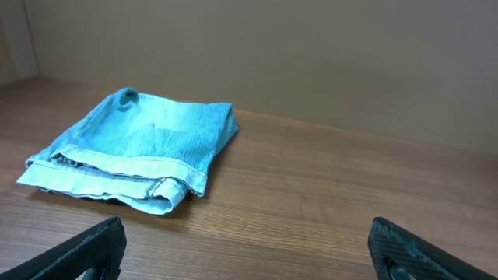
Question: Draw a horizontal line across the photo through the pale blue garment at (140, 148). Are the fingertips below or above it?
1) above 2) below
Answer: 2) below

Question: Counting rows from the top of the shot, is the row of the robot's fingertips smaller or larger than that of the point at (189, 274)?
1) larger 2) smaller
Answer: 2) smaller

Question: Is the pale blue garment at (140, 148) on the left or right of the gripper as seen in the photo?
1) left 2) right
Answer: 1) left

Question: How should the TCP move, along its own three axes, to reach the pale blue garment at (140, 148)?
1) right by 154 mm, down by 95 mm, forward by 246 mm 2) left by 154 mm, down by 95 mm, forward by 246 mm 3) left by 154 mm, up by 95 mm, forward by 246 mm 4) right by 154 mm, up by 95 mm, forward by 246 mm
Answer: 2) left by 154 mm, down by 95 mm, forward by 246 mm

